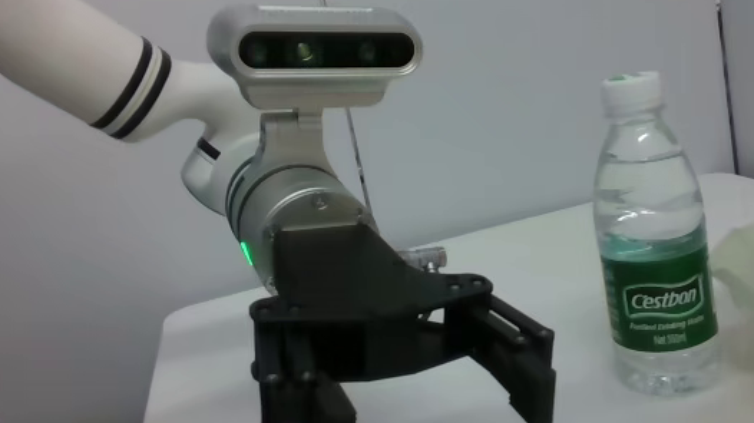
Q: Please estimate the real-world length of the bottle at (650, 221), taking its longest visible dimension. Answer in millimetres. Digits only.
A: 177
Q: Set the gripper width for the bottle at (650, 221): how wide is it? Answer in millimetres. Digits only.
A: 56
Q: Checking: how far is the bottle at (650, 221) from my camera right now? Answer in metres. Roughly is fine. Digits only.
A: 0.46
